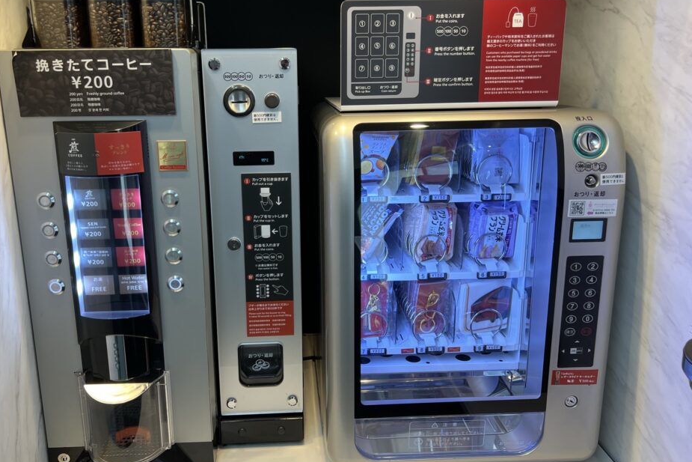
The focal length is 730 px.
the vertical control panel at column 256, row 239 major axis length (feet) = 2
camera range to the packaged snack at column 426, row 306 (feet) = 4
camera depth of the wrapped food package at column 430, row 231 (feet) = 4
the wrapped food package at column 430, row 231 → the vertical control panel at column 256, row 239 length (feet) = 1
